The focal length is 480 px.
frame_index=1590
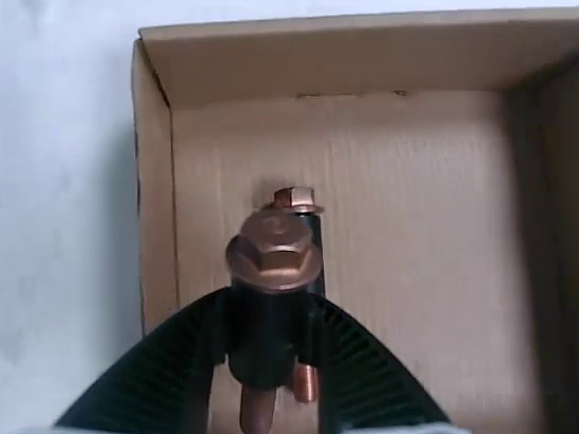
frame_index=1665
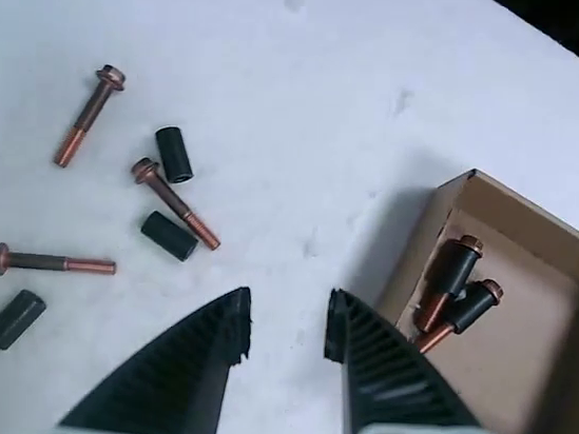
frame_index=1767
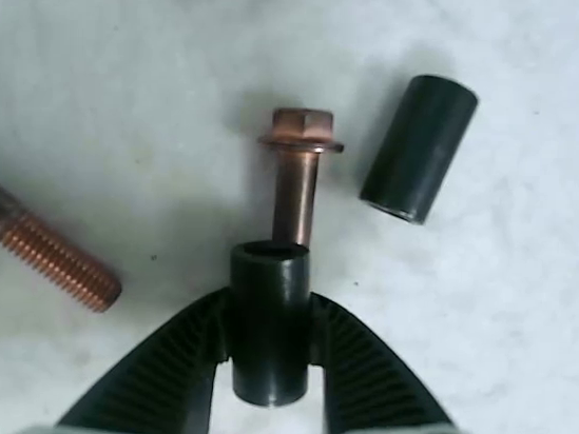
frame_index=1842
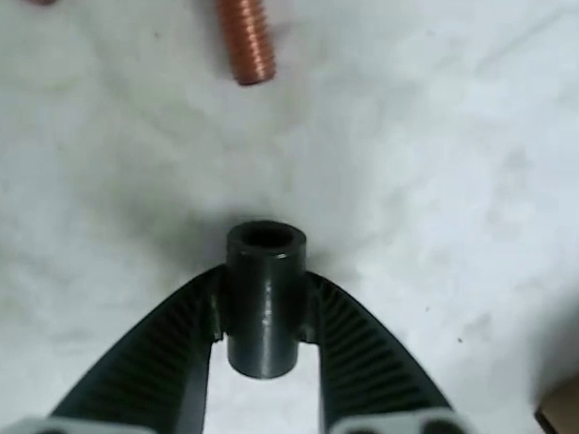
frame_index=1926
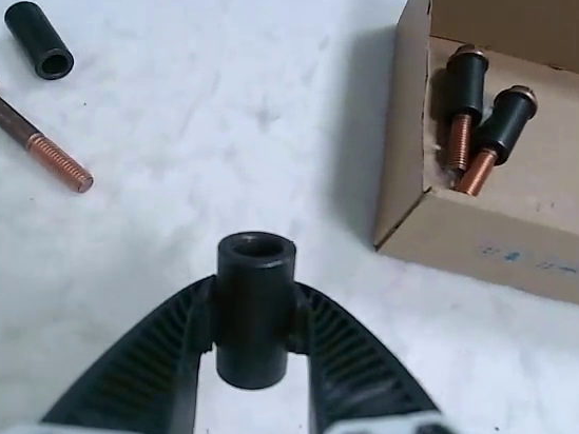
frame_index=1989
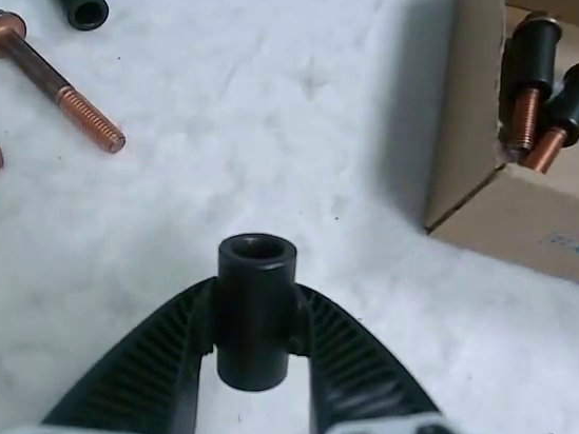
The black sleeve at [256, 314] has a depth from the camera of 0.114 m.
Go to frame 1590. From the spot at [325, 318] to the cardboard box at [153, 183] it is 0.071 m.
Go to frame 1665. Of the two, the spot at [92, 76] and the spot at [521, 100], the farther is the spot at [521, 100].
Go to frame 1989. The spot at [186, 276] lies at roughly 0.165 m from the camera.
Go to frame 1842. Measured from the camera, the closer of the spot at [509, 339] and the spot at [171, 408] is the spot at [171, 408].
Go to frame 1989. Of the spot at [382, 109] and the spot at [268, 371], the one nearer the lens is the spot at [268, 371].
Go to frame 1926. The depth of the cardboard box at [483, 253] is 0.180 m.
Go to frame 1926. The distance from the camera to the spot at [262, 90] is 0.232 m.
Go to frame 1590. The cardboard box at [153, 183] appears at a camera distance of 0.151 m.
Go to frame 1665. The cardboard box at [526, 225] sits 0.323 m from the camera.
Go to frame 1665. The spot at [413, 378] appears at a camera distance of 0.096 m.
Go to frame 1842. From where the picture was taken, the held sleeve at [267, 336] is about 0.113 m away.
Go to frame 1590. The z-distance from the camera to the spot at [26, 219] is 0.174 m.
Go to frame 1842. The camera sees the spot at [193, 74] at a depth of 0.104 m.
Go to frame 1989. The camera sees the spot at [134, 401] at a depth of 0.085 m.
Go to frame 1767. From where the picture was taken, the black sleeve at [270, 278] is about 0.107 m away.
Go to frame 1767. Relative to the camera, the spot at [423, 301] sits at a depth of 0.143 m.
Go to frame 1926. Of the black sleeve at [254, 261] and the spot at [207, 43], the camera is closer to the black sleeve at [254, 261].
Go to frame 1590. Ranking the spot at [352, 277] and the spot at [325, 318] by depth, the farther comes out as the spot at [352, 277].
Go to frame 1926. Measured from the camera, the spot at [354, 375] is 0.094 m away.
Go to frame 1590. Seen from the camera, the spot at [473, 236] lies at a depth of 0.185 m.
